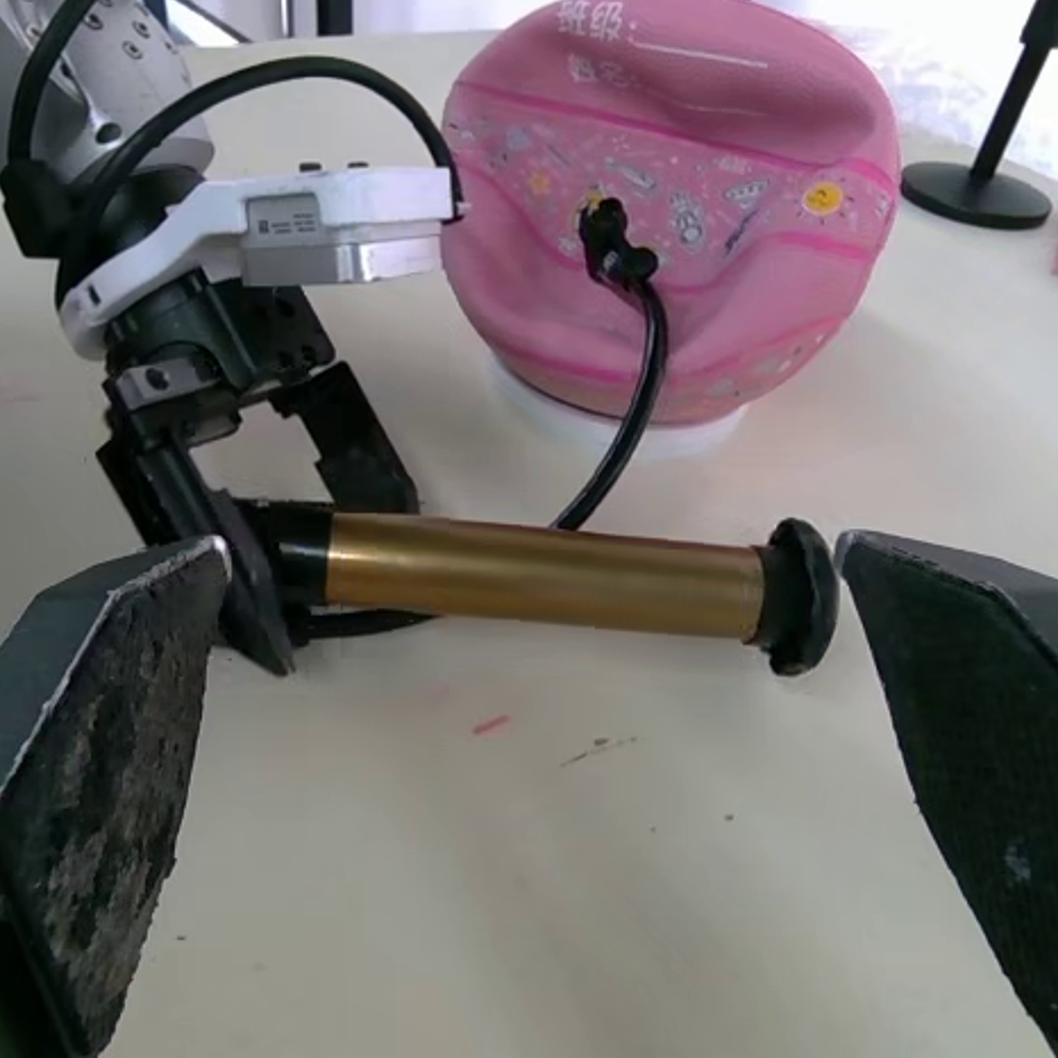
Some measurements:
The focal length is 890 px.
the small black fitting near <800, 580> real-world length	4.7 centimetres
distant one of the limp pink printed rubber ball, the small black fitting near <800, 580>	the limp pink printed rubber ball
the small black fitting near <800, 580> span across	2.2 centimetres
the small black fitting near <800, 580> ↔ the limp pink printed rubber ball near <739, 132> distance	17.3 centimetres
